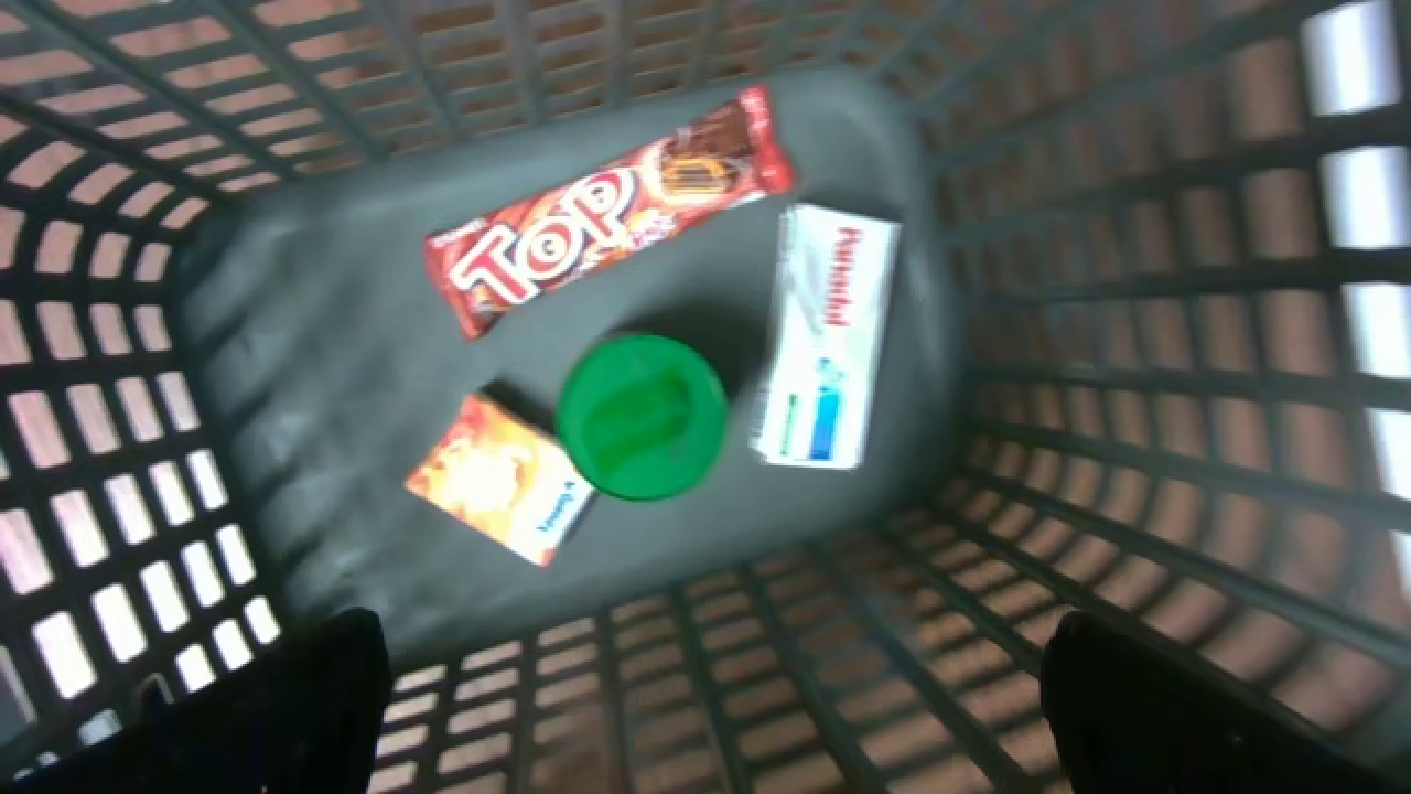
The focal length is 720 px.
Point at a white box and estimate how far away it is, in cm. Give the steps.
Position in the image: (834, 243)
Opposite edges: (803, 466), (842, 213)
Span in pixels = √((842 - 803)² + (466 - 213)²) = 256 px
Actual span ≈ 12.5 cm
Distance = focal length × actual span / span in pixels = 720 × 12.5 / 256 = 35.2 cm
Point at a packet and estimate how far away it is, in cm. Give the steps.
Position in the image: (561, 234)
Opposite edges: (442, 292), (774, 134)
Span in pixels = √((774 - 442)² + (292 - 134)²) = 368 px
Actual span ≈ 17.7 cm
Distance = focal length × actual span / span in pixels = 720 × 17.7 / 368 = 34.6 cm
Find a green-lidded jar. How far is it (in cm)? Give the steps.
Position in the image: (644, 406)
Opposite edges: (563, 391), (722, 444)
Span in pixels = √((722 - 563)² + (444 - 391)²) = 168 px
Actual span ≈ 6.6 cm
Distance = focal length × actual span / span in pixels = 720 × 6.6 / 168 = 28.3 cm
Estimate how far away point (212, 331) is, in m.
0.32
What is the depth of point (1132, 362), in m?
0.26
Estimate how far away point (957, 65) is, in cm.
30.2
